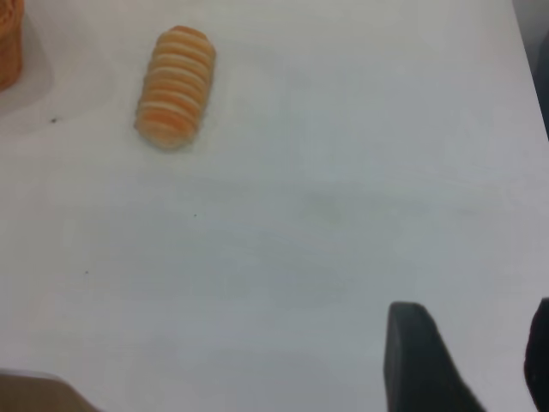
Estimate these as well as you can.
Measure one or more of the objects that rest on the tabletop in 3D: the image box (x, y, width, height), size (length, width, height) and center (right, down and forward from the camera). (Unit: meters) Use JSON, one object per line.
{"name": "bread roll", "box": [136, 27, 79, 122], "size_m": [0.136, 0.061, 0.041], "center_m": [-0.097, -0.120, 0.535]}

